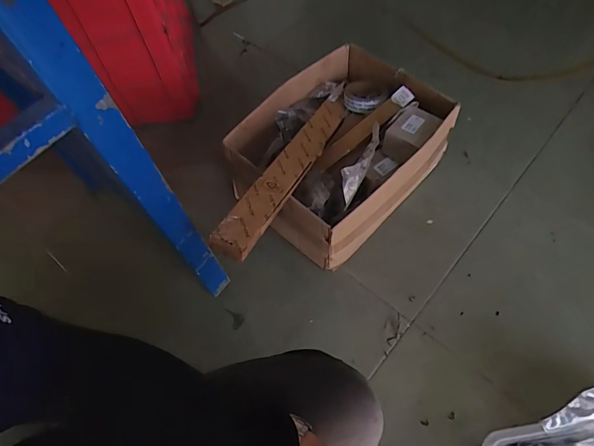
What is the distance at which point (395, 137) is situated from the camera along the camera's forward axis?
851mm

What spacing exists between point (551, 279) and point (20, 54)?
3.147ft

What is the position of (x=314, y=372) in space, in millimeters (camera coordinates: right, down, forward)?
(21, 184, 499)

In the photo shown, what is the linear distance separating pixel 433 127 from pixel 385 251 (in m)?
0.275

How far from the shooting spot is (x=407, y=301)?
0.837 meters

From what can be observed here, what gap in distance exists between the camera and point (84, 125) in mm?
448

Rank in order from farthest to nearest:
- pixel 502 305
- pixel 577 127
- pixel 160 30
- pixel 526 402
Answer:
pixel 577 127 > pixel 160 30 > pixel 502 305 > pixel 526 402

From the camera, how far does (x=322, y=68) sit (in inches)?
37.02

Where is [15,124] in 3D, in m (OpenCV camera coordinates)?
(-0.282, -0.098, 0.407)

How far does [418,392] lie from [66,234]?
101.2cm

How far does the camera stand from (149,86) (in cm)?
110.1

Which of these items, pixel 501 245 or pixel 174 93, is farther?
pixel 174 93

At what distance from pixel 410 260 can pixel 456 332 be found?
0.553 ft

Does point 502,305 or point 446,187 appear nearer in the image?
point 502,305

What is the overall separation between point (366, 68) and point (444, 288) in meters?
0.549

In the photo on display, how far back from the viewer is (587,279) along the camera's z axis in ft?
2.770

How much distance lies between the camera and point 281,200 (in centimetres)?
71.5

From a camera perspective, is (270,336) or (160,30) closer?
(270,336)

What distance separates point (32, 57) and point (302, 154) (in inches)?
19.32

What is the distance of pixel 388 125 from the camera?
86.0 cm

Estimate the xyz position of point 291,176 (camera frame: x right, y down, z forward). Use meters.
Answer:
(-0.010, -0.086, 0.753)

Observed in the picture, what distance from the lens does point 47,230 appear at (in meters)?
1.145

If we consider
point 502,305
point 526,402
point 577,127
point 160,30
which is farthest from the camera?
point 577,127
